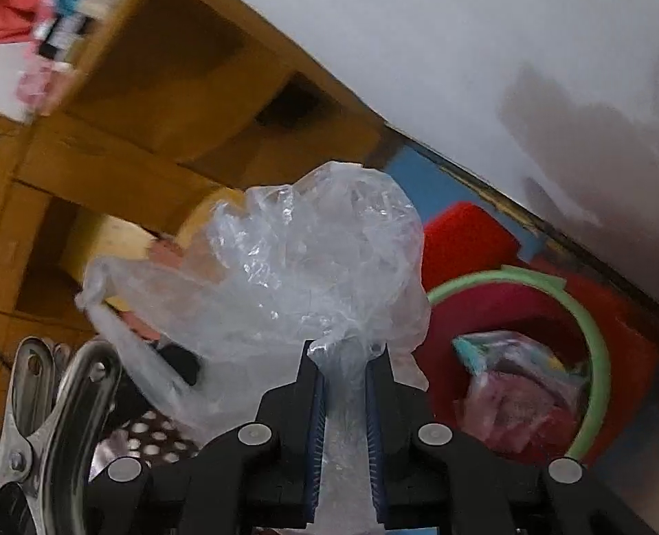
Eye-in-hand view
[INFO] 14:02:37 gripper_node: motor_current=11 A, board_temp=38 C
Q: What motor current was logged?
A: The logged motor current was 11 A.
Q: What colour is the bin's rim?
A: The bin's rim is light green.
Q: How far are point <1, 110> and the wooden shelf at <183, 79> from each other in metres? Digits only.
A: 1.058
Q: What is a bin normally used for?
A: It is normally used for holding rubbish until it is thrown out.
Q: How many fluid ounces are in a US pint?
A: 16 US fluid ounces
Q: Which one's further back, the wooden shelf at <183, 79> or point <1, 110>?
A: point <1, 110>
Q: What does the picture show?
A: A black gripper holds a crumpled clear plastic bag near a round bin with some plastic wrappers in it, with wooden furniture and a pale wall behind.
